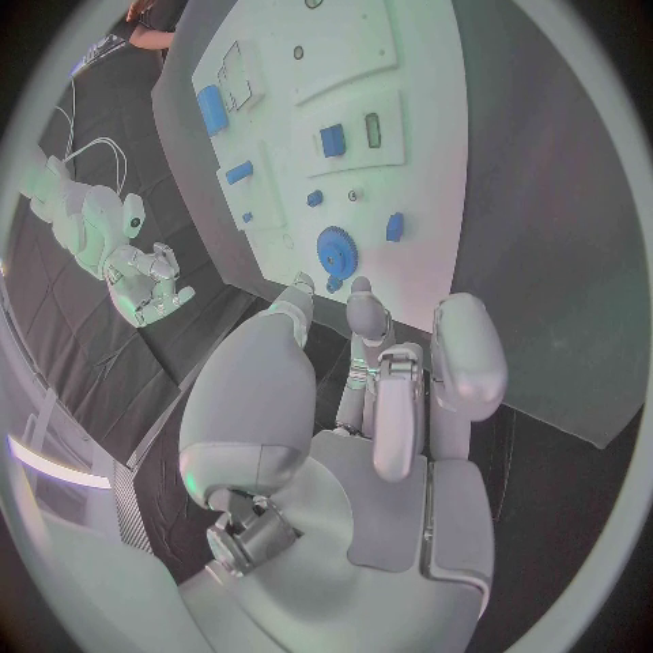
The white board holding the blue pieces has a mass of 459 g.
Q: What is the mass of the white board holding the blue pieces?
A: The mass is 459 g.
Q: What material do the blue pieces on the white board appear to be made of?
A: The blue pieces appear to be made of plastic.
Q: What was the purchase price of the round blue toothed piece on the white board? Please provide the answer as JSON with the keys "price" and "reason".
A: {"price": null, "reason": "The purchase price cannot be determined from the photo."}
Q: Need the closer of the spot at <336, 248> and pixel <437, 234> to the camera.
A: pixel <437, 234>
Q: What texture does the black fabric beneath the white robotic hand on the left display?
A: The black fabric appears wrinkled and creased.
